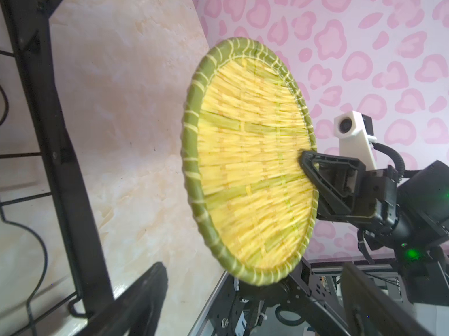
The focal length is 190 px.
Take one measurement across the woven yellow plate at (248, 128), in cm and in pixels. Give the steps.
Physical size: about 15.7 cm
Opposite edges: (244, 38), (254, 284)
Apparent size = sqrt((254 - 244)^2 + (284 - 38)^2) = 246 px
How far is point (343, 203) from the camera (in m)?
0.213
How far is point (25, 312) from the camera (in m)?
0.165
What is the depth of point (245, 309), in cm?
40.8
